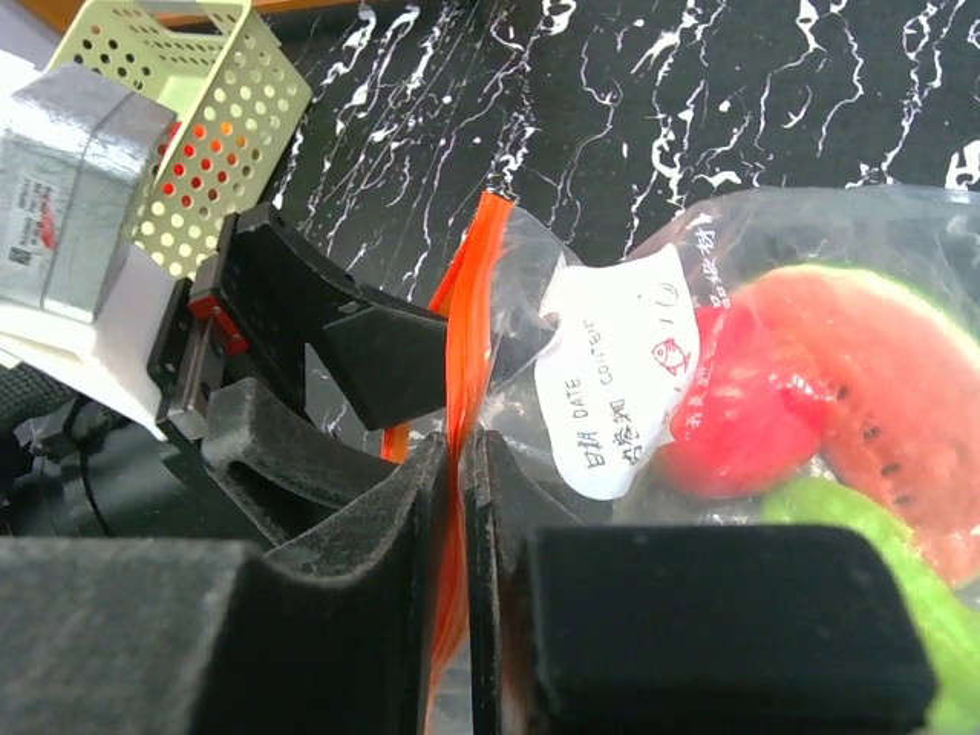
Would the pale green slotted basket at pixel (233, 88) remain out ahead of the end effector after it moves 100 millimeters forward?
Yes
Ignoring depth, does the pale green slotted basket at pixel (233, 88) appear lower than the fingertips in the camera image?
No
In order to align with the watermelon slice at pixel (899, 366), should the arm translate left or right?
right
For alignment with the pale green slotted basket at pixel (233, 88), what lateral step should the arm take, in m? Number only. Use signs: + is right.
-0.163
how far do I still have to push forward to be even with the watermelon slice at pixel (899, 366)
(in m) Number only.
0.047
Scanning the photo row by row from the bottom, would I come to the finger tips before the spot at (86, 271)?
Yes
